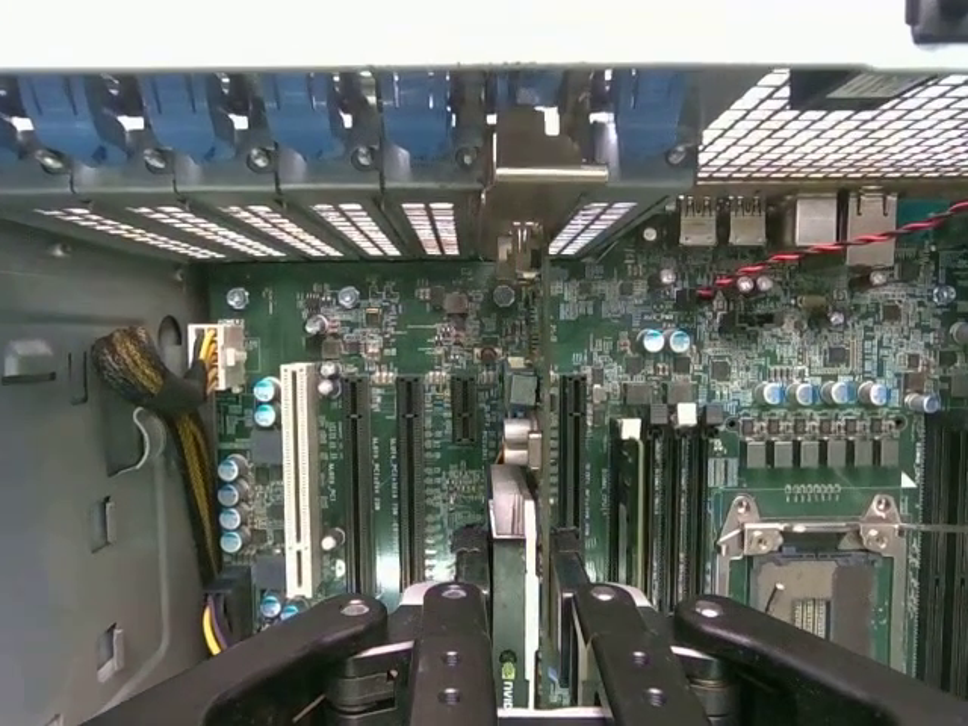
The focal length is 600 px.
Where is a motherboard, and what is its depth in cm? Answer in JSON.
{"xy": [723, 439], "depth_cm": 23.0}
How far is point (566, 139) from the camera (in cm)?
11.3
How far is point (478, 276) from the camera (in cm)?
22.6
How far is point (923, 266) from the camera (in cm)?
22.9
